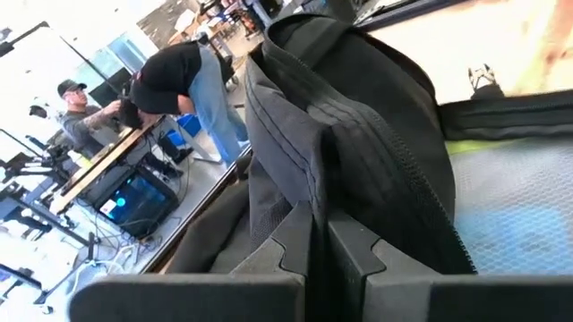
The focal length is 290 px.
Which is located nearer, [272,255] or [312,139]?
[272,255]

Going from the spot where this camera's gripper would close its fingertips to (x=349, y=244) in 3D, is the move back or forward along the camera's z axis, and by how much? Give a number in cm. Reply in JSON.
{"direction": "back", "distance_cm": 3.9}

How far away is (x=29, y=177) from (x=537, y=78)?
3244mm

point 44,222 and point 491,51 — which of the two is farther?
point 44,222

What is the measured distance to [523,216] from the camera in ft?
0.628

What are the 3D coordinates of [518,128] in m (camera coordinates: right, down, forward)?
(0.189, -0.029, 0.236)

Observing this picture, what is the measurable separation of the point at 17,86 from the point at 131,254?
1983mm

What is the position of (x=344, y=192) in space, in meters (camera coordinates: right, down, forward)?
(0.020, 0.010, 0.104)

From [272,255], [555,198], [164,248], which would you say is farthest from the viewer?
[164,248]

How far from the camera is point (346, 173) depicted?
10.3 centimetres

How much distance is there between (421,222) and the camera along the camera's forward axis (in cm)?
10.0

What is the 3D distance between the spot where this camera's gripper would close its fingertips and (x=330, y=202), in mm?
14

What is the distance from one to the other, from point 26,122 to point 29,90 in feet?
1.023

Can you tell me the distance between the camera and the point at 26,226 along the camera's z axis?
2677mm

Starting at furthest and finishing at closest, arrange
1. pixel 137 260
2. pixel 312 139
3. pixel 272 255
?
1. pixel 137 260
2. pixel 312 139
3. pixel 272 255

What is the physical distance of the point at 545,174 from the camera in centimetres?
20.3

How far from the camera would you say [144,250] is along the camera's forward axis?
7.817ft

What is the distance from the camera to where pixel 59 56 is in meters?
2.947

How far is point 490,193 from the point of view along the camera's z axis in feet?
0.706

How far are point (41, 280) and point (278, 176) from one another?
3658 mm

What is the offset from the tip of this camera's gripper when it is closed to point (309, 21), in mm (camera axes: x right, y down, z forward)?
(3, -107, 68)

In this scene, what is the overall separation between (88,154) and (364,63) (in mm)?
2819

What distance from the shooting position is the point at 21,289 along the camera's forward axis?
265.8cm

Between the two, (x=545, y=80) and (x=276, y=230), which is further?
(x=545, y=80)

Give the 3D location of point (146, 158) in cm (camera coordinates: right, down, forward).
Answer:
(-132.6, -4.6, 269.2)

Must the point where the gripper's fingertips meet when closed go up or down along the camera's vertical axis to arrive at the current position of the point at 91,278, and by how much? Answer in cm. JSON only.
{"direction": "down", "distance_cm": 97.9}

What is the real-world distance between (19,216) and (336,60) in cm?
334.9
